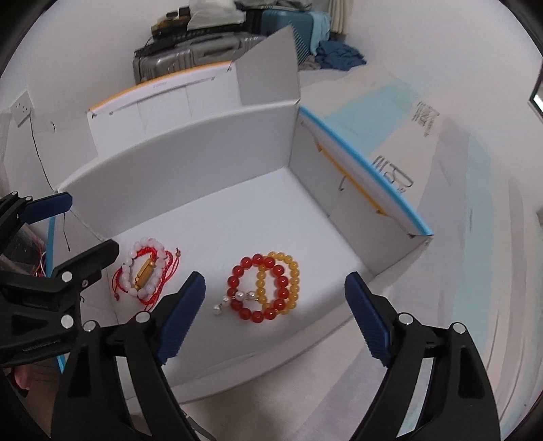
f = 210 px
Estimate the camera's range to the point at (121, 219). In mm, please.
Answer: 233
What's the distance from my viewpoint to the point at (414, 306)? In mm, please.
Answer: 240
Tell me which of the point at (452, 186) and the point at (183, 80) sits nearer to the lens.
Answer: point at (183, 80)
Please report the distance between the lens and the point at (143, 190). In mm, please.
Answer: 226
